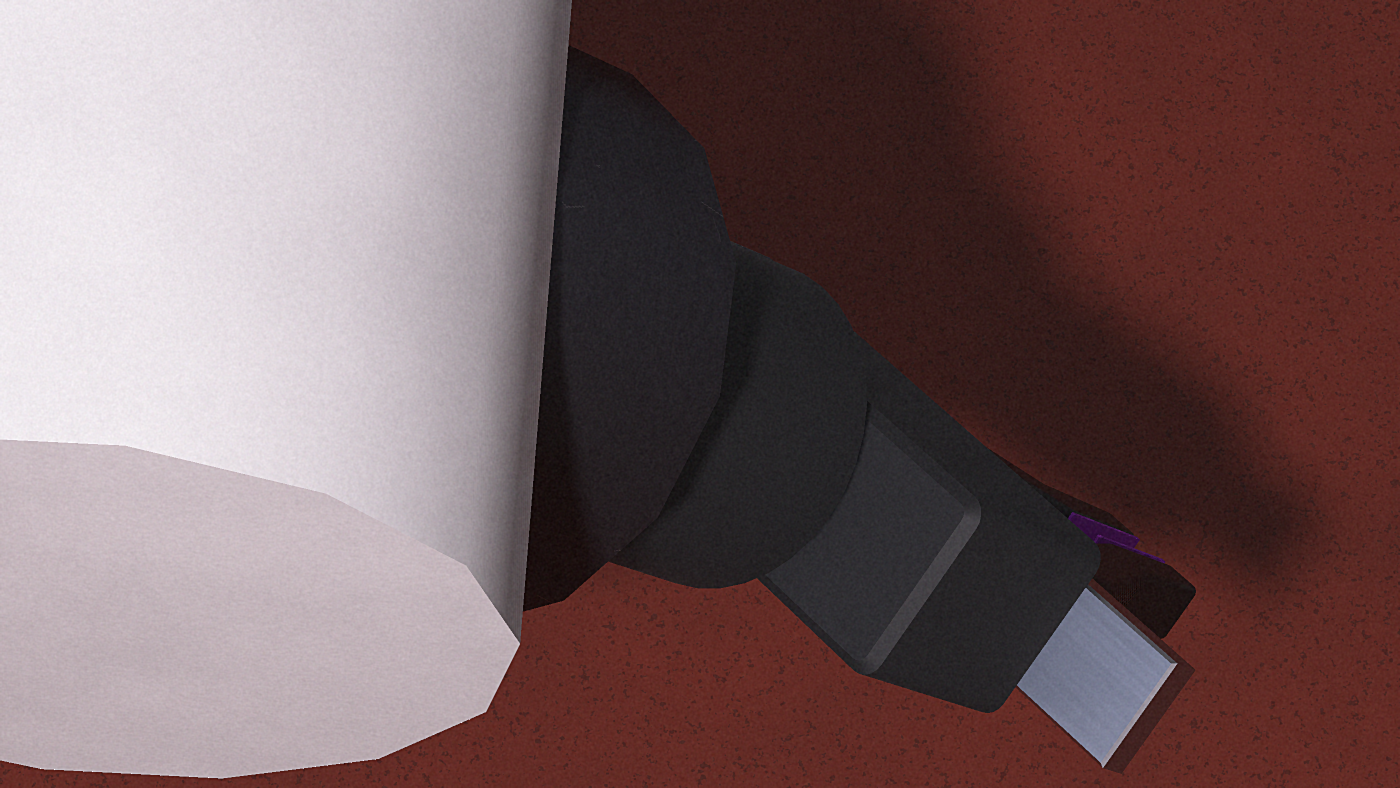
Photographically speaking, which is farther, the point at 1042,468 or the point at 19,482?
the point at 1042,468

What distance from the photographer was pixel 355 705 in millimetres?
538

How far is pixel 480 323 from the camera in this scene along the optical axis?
51.0 cm

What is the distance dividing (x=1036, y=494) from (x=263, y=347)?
0.607 feet

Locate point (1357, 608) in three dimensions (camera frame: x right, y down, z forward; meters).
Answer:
(0.135, 0.044, 0.923)

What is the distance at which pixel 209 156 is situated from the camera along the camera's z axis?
0.491 metres

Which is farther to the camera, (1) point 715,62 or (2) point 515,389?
(1) point 715,62

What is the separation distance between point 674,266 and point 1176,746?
1.213 ft

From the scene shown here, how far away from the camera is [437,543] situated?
49.5cm

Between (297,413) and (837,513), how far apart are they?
15.5cm

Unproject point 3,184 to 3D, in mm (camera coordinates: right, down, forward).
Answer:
(-76, -23, 487)

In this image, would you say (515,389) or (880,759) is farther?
(880,759)

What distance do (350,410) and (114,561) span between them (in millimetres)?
35

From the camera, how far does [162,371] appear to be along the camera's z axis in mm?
479

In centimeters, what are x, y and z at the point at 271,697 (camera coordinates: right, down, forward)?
(-5.1, 3.6, 53.7)

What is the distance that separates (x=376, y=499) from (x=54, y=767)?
0.095 metres

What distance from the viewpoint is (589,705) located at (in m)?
0.913

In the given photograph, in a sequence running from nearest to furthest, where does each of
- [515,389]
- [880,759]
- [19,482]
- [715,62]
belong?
[19,482], [515,389], [880,759], [715,62]

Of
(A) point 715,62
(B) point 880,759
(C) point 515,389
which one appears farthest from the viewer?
(A) point 715,62

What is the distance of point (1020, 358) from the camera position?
94.7 cm

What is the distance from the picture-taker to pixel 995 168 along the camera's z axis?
3.172 ft

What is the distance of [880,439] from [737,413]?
3.1 centimetres

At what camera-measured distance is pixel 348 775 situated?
90.6 centimetres
